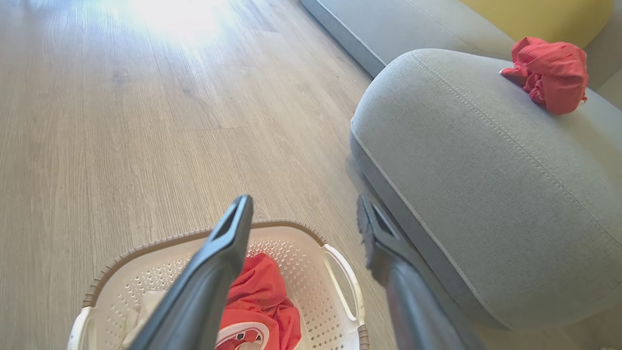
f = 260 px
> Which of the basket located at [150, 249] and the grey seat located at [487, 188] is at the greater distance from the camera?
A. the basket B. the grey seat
B.
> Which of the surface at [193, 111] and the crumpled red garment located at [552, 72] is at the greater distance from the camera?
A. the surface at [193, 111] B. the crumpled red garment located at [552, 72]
A.
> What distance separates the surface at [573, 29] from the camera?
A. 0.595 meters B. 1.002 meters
B.
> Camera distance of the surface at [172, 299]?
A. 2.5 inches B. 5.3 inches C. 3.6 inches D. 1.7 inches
A.
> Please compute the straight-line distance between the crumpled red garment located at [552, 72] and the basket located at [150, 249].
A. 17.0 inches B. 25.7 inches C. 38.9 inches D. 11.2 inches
B.
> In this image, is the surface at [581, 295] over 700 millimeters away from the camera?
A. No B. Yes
A.
